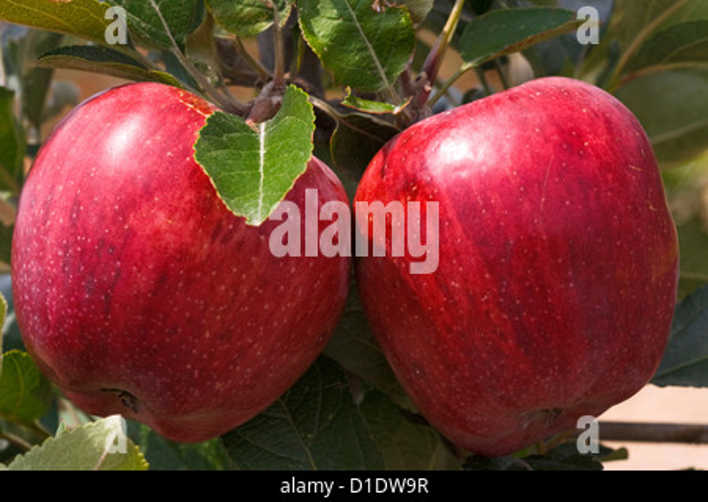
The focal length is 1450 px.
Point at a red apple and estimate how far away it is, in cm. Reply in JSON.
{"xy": [524, 263], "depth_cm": 29.9}
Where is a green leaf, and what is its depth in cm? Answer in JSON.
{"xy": [307, 428], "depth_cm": 36.1}
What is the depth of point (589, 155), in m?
0.306
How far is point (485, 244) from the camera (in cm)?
29.9
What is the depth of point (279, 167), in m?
0.288
